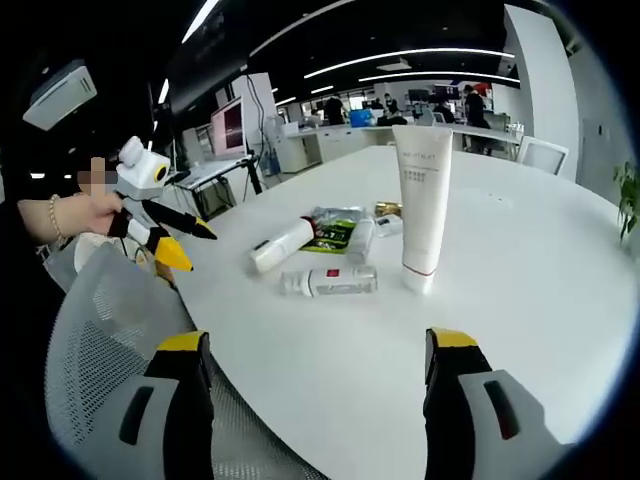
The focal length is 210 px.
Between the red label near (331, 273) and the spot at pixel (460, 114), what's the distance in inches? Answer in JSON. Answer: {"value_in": 190.9}
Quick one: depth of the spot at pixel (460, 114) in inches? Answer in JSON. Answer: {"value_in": 119.7}
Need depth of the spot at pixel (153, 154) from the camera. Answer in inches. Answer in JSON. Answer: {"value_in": 7.8}
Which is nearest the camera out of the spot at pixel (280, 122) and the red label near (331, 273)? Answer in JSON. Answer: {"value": "red label near (331, 273)"}
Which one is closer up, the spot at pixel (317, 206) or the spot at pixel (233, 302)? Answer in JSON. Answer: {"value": "spot at pixel (233, 302)"}
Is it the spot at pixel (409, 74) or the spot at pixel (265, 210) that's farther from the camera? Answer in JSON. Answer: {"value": "spot at pixel (409, 74)"}
